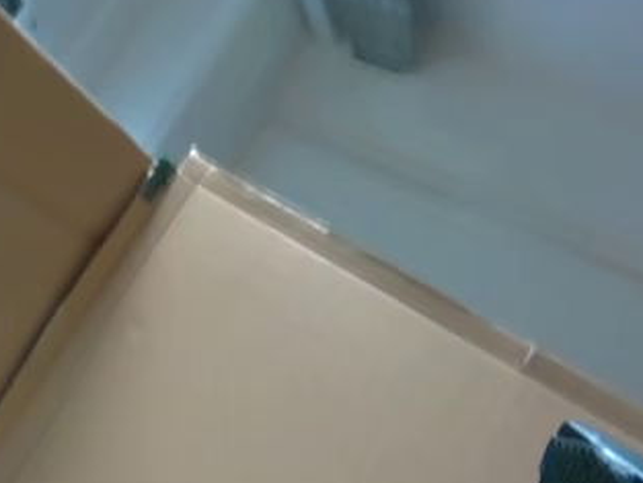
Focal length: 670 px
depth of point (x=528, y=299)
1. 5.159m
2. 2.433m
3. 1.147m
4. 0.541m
2
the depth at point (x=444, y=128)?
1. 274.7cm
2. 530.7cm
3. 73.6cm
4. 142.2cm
1
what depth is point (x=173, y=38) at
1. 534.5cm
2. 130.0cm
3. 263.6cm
3
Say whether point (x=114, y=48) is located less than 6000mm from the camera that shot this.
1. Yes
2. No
1
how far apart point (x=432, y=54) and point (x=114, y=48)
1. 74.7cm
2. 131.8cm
2
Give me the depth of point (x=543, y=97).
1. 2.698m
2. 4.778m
1
